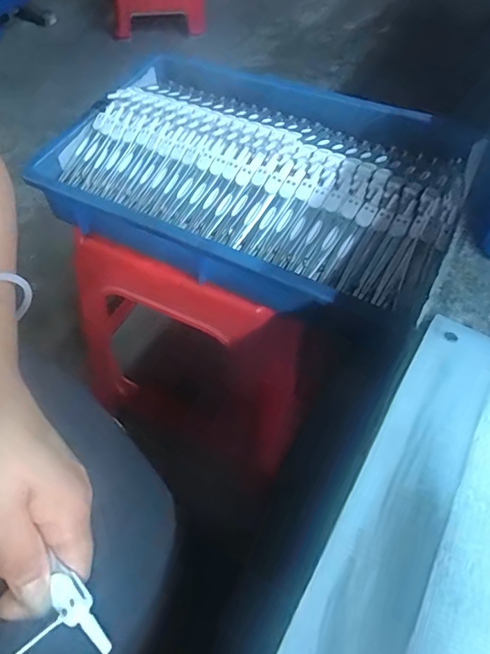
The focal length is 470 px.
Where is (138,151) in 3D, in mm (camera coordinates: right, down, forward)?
(-119, -198, 489)

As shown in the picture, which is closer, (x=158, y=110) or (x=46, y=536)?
(x=46, y=536)

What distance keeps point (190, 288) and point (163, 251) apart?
52mm

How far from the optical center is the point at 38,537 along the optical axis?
250mm

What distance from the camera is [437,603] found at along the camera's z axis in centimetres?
20.0

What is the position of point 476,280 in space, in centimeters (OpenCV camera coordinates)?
(13.3, -3.1, 29.2)

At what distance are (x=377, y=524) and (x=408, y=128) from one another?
0.456m

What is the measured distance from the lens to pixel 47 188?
450mm

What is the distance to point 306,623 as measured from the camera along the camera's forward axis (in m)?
0.194

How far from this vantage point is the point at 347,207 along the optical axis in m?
0.450

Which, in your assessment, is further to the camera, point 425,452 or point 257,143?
point 257,143

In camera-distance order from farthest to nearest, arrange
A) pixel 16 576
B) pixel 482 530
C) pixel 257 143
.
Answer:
1. pixel 257 143
2. pixel 16 576
3. pixel 482 530

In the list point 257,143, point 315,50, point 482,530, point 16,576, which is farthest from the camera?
point 315,50

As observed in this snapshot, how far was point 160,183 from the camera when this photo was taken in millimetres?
475

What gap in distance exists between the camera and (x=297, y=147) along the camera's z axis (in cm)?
48.5

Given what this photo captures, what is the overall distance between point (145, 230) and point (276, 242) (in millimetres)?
127

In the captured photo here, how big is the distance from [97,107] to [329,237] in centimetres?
31.1

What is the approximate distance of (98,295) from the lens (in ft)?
1.894

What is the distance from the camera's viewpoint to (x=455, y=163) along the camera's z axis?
0.524 m

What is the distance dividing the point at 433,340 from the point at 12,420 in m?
0.222

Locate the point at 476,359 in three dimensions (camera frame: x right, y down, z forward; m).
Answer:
(0.112, 0.012, 0.255)

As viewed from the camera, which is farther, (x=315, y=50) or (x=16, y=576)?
(x=315, y=50)

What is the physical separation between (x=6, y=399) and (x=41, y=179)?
28.4 cm
